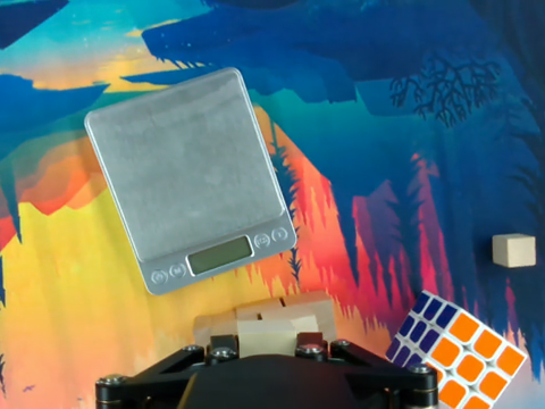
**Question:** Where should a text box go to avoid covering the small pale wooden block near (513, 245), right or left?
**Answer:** Left.

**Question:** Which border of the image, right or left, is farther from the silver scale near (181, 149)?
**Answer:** Right.

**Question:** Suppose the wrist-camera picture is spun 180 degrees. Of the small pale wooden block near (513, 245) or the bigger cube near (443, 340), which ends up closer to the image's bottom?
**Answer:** The small pale wooden block.

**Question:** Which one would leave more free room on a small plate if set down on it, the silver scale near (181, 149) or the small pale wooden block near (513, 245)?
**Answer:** The small pale wooden block.

